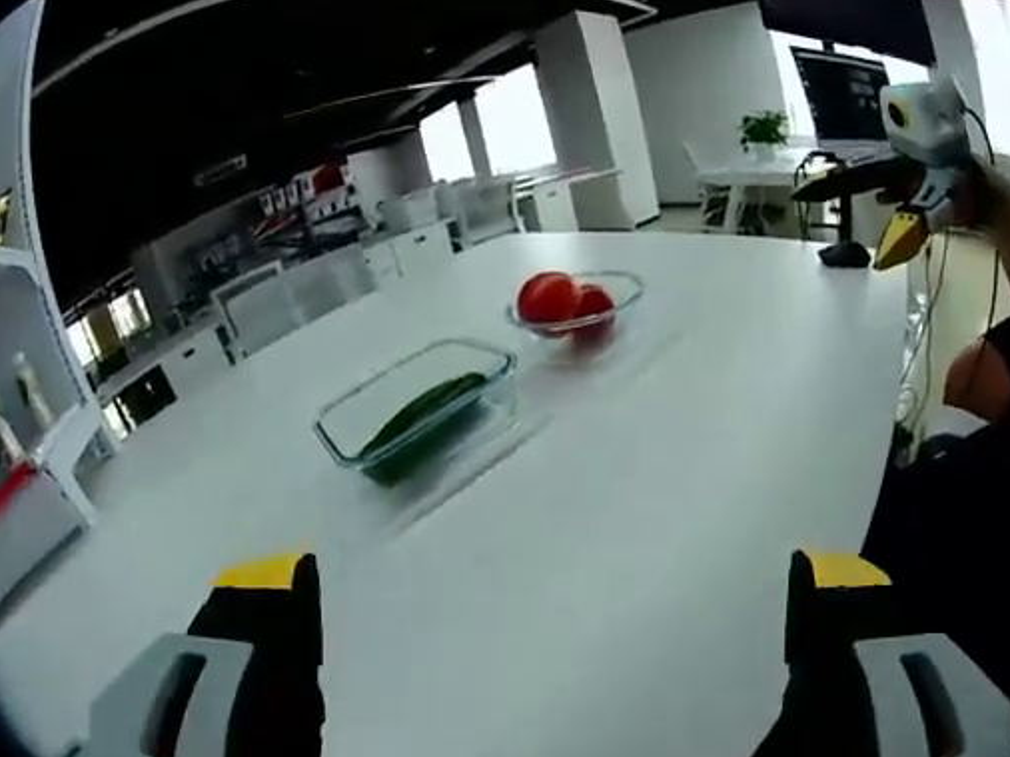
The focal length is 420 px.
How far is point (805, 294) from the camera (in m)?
0.505
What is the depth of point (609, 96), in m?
3.800
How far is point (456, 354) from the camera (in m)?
0.480
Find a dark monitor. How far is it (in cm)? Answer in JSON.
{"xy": [843, 84], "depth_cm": 63.1}
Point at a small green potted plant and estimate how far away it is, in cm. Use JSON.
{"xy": [763, 130], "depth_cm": 226.4}
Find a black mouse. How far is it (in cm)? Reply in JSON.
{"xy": [847, 254], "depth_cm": 55.3}
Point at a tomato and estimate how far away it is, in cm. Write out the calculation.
Location: (549, 294)
Edges: (517, 297), (577, 297)
Size in pixels = 577 - 517 = 60 px
True size ≈ 6.6 cm
Distance = focal length · true size / size in pixels = 420 · 6.6 / 60 = 46.2 cm
